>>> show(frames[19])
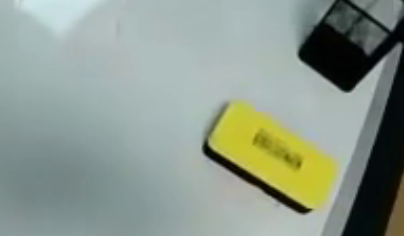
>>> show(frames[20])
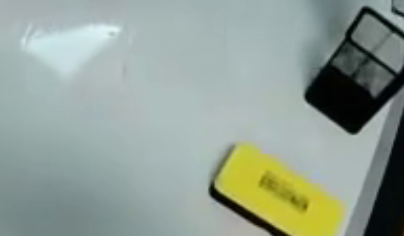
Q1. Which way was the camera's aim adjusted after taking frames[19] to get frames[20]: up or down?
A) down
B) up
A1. B) up

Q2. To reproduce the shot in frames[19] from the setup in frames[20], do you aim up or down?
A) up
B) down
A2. B) down

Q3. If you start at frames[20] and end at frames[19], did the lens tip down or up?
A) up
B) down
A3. B) down

